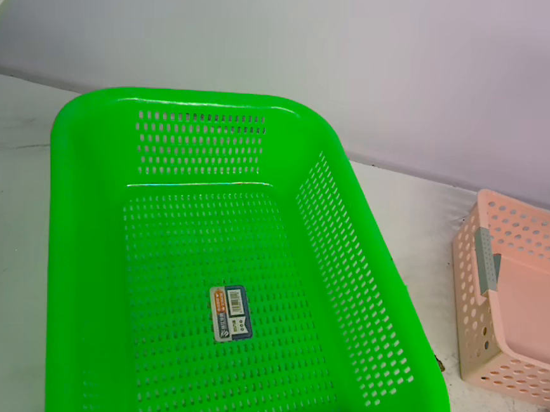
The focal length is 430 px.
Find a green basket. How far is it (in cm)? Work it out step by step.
Position in the image: (75, 283)
Edges: (47, 332), (426, 341)
Size in pixels = sqrt((426 - 47)^2 + (341 - 332)^2) = 379 px
Actual size ≈ 26.8 cm
Depth = focal length * actual size / size in pixels = 430 * 26.8 / 379 = 30.4 cm
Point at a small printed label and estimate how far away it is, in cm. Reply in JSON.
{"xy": [228, 312], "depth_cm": 41.2}
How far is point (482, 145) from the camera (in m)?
0.62
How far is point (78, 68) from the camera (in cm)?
52.9
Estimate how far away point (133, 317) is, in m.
0.38
